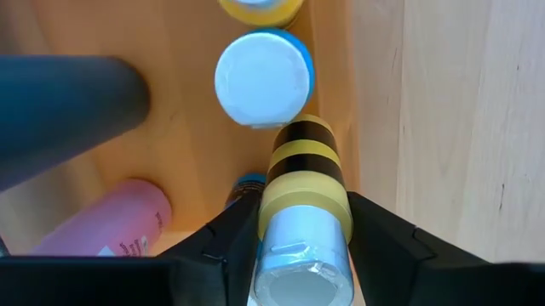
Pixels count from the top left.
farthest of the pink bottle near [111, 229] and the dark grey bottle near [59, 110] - The pink bottle.
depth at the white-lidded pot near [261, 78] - 75mm.
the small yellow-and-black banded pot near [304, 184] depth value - 87mm.
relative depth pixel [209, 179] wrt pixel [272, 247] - 127mm.
